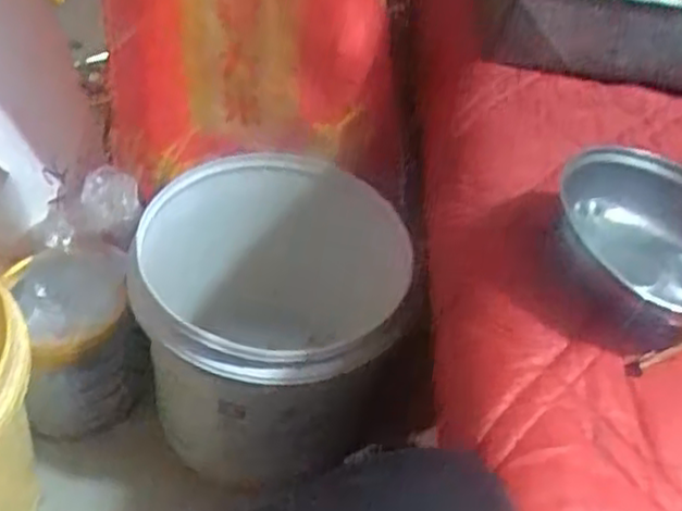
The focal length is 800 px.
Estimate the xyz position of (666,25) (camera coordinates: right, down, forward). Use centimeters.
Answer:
(25.9, -18.3, 63.2)

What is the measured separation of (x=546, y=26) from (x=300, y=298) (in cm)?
37.9

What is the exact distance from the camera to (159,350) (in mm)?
737

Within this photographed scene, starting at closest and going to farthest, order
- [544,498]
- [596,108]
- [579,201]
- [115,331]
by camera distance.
[544,498] → [579,201] → [596,108] → [115,331]

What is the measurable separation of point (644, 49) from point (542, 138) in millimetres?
121

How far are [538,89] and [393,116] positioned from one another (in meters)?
0.22

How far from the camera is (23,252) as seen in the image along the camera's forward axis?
0.92 metres

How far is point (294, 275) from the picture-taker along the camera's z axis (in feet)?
2.88

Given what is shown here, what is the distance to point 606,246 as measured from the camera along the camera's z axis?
0.54m

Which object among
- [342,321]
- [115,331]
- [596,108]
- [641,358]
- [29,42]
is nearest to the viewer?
[641,358]

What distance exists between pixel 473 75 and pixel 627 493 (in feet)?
1.31

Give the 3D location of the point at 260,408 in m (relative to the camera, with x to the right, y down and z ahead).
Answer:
(-0.073, 0.139, 0.727)

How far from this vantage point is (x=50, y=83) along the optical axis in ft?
3.81

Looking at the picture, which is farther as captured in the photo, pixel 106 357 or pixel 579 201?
pixel 106 357

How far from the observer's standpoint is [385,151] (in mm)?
880

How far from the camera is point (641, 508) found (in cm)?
41.7

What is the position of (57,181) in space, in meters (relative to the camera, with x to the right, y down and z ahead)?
(-0.332, -0.087, 0.937)

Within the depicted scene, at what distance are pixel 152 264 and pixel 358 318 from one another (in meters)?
0.22

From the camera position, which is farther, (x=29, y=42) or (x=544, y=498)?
(x=29, y=42)

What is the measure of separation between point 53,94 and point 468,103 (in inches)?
28.24

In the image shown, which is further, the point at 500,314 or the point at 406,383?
the point at 406,383

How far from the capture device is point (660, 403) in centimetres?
46.5

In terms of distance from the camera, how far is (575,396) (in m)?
0.46
